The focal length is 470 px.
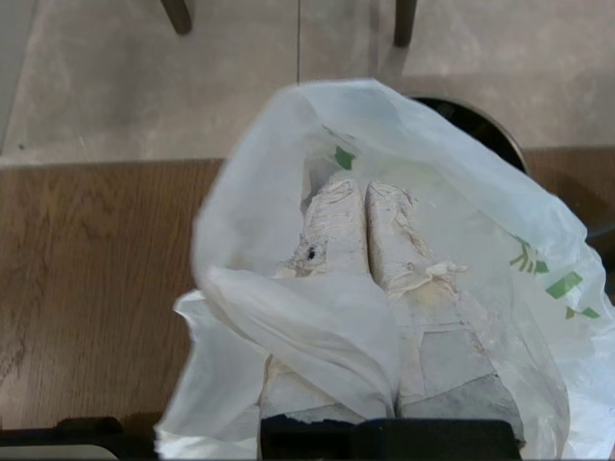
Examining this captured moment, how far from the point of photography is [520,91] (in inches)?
30.52

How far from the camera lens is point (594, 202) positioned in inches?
27.84

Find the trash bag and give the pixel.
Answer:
[473, 250]

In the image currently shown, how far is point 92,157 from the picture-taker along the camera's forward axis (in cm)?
80.6

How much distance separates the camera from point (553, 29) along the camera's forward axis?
808 mm

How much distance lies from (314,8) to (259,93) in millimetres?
203

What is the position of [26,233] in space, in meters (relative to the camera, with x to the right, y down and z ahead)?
(-0.455, 0.005, 0.773)

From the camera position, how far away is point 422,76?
0.800m

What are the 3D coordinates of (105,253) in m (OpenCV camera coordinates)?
(-0.319, 0.037, 0.751)

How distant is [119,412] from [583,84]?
2.924ft

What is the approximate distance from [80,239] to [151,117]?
237mm

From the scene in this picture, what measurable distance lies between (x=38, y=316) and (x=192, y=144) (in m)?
0.357

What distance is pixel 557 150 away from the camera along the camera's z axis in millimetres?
737

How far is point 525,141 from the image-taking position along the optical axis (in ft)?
2.451

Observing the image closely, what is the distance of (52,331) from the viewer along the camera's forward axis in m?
0.721

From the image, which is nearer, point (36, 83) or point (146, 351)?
point (146, 351)

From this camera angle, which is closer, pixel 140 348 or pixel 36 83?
pixel 140 348
